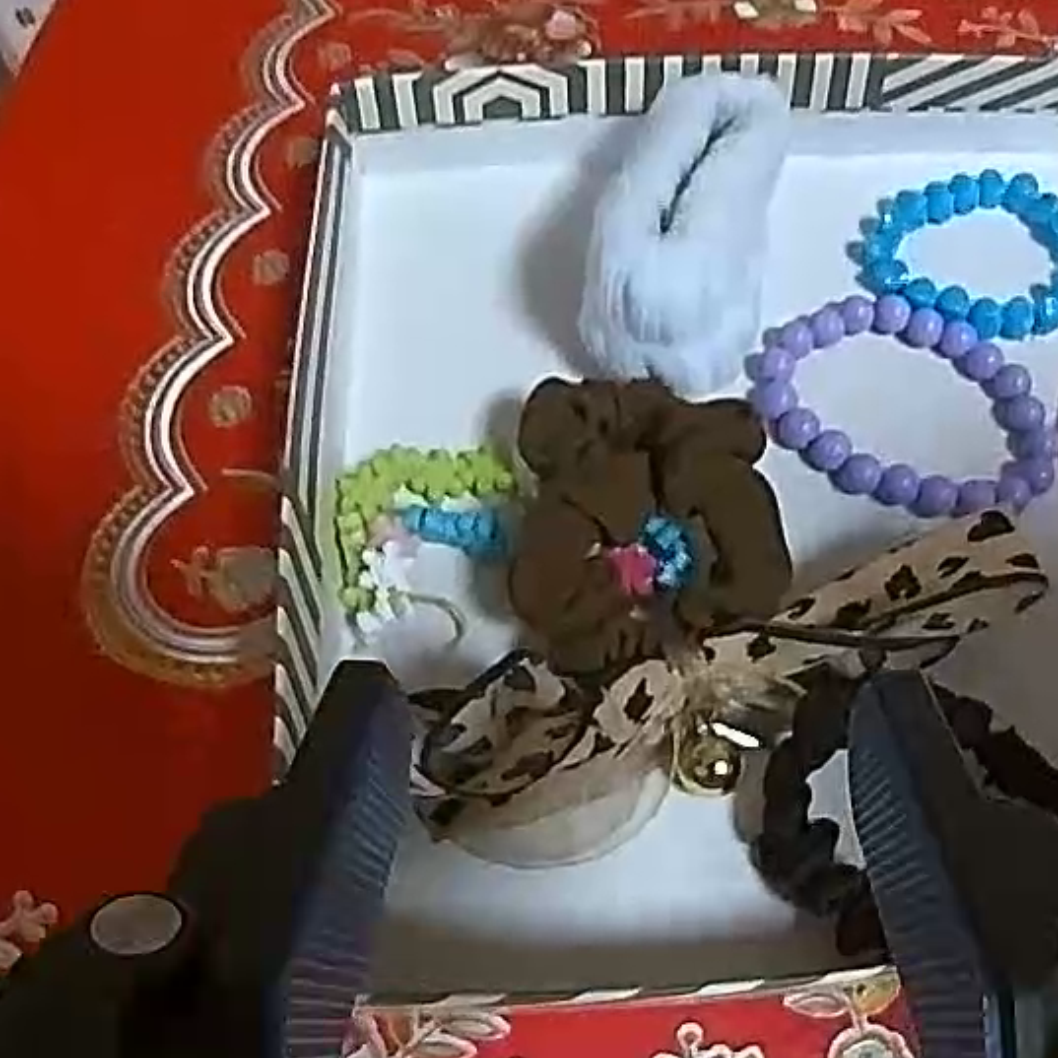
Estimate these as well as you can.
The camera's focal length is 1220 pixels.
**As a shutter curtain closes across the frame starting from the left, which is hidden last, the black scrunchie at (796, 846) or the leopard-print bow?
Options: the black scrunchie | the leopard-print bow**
the black scrunchie

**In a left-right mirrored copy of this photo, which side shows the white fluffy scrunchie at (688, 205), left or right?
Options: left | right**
left

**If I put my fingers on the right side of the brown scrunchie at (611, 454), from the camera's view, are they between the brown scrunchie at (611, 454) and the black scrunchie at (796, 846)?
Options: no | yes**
yes

